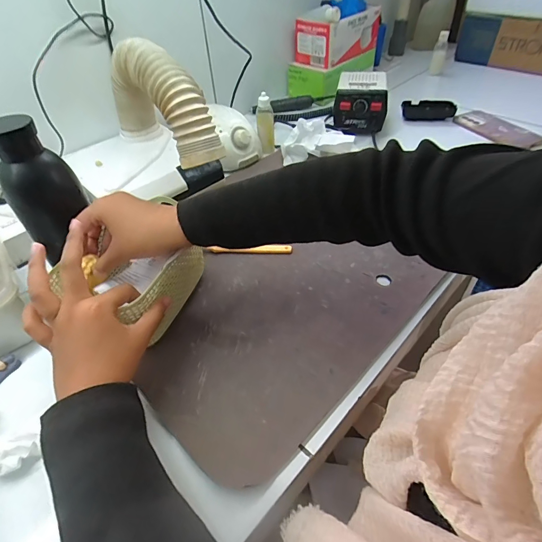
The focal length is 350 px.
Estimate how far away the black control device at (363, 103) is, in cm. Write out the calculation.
Opposite edges: (360, 71), (360, 134)
Physical size ≈ 13.5 cm
Size in the image = 134 − 71 = 63 px
Depth = focal length × physical size ÷ size in the image = 350 × 13.5 ÷ 63 = 75.0 cm
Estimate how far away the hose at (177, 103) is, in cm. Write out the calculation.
Opposite edges: (133, 37), (184, 170)
Physical size ≈ 19.7 cm
Size in the image = √((184 − 133)² + (170 − 37)²) = 142 px
Depth = focal length × physical size ÷ size in the image = 350 × 19.7 ÷ 142 = 48.6 cm
